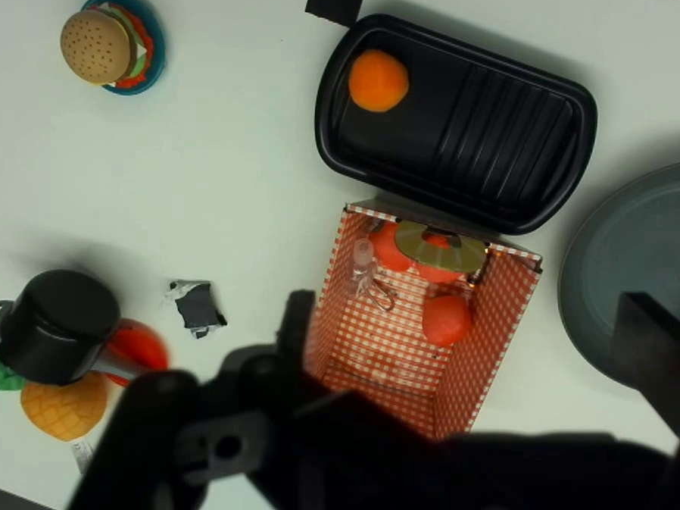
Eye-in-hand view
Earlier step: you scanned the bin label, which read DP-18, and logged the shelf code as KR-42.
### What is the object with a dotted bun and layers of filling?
It is a toy burger.

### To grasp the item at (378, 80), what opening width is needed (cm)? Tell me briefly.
About 5.6 cm across.

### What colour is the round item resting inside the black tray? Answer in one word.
Orange

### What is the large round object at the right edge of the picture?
A plate

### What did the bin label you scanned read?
DP-18

